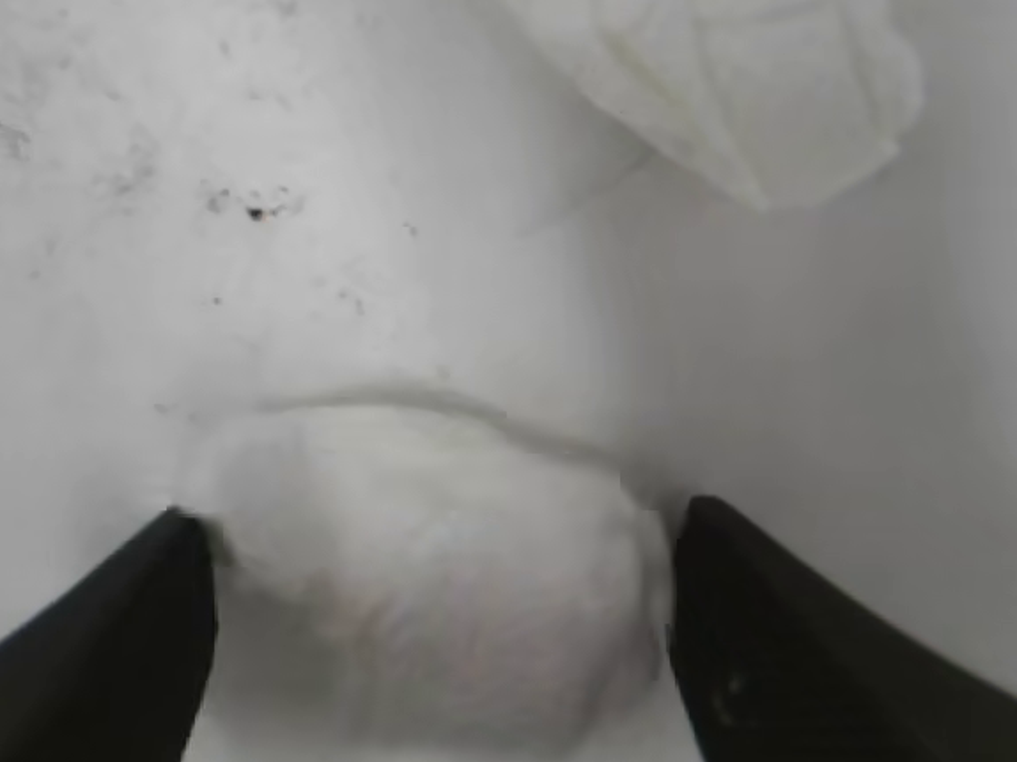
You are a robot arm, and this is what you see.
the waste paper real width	6.0 centimetres.
